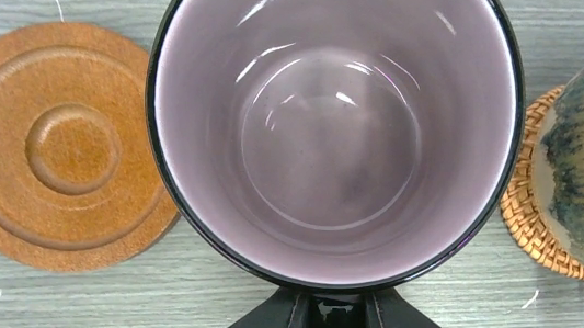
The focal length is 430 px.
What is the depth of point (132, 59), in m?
0.189
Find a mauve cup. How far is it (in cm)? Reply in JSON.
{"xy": [335, 92], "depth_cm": 16.7}
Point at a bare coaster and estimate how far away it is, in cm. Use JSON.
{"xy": [84, 202], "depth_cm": 18.9}
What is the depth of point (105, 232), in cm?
19.0
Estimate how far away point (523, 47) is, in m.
0.214
